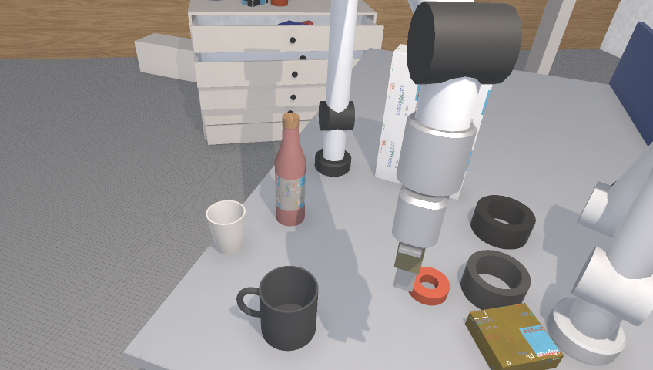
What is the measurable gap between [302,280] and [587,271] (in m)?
0.408

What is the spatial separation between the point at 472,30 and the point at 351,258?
526 millimetres

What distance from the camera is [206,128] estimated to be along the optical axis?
2168mm

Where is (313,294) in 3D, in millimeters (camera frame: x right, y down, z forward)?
(-19, 166, 633)

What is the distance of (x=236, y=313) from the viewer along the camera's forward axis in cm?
66.8

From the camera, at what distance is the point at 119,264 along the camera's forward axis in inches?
60.38

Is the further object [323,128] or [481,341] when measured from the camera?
[323,128]

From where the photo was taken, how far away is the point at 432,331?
0.661m

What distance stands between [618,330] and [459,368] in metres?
0.259

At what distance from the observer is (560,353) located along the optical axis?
604 mm

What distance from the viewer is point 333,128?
36.67 inches

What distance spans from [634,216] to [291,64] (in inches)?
61.66

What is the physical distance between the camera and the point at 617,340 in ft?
2.048

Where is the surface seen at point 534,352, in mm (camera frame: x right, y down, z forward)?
(301, 242, 602)

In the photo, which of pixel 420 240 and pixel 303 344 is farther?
pixel 303 344

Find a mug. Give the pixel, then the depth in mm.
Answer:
[285, 297], 673 mm

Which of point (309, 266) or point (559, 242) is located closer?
point (309, 266)

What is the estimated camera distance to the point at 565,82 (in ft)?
5.249

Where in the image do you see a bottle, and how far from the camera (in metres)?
(290,174), 0.770 metres
